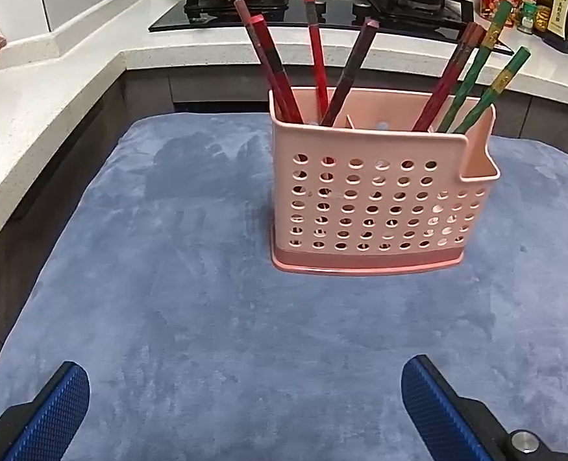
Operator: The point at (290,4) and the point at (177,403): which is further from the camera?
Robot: point at (290,4)
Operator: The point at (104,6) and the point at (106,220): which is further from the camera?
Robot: point at (104,6)
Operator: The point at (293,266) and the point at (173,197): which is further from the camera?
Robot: point at (173,197)
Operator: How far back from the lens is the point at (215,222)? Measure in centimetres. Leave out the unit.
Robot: 39.1
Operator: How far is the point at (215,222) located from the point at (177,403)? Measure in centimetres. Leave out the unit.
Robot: 18.6
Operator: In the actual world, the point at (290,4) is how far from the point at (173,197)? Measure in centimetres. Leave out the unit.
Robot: 64.6
